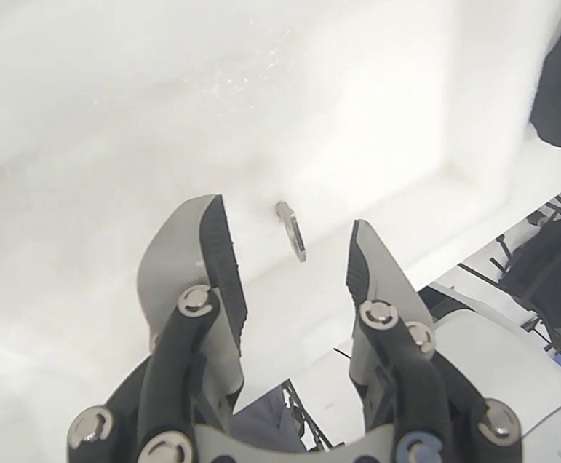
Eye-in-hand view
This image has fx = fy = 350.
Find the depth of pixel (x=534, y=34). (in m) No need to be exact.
roughly 0.18 m

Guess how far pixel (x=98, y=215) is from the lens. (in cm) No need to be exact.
roughly 13 cm

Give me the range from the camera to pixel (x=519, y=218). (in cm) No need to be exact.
roughly 35 cm

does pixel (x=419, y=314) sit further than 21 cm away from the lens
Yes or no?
no

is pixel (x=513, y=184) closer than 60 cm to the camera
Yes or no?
yes

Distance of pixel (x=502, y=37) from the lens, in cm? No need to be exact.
roughly 17 cm

